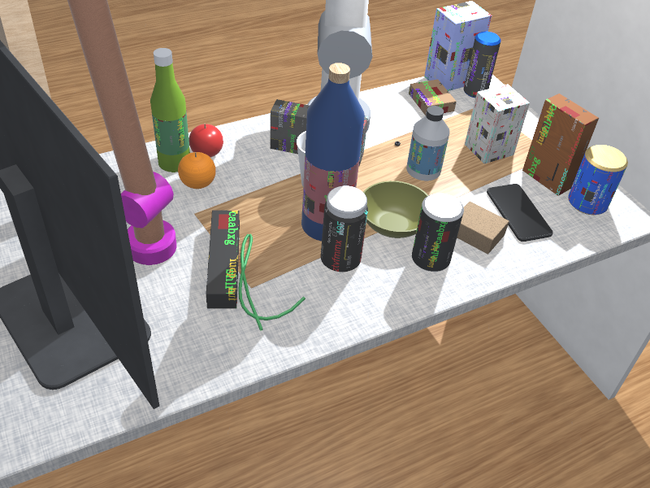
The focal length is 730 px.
| camera range to the box at pixel x=223, y=260 (feet) | 3.8 |
| the can at pixel x=482, y=63 depth estimate (feet) | 5.0 |
| lens-to-jar at pixel x=344, y=228 distance (feet) | 3.7 |
| farther of the spot at pixel x=593, y=150 and the spot at pixel x=146, y=315 | spot at pixel x=593, y=150 |
| measured depth of the spot at pixel x=42, y=297 (feet) | 3.4 |
| deeper object, the spot at pixel x=93, y=348 vs the spot at pixel x=451, y=81 | spot at pixel x=451, y=81 |
| camera range to the spot at pixel x=416, y=75 (feet) | 9.3 |
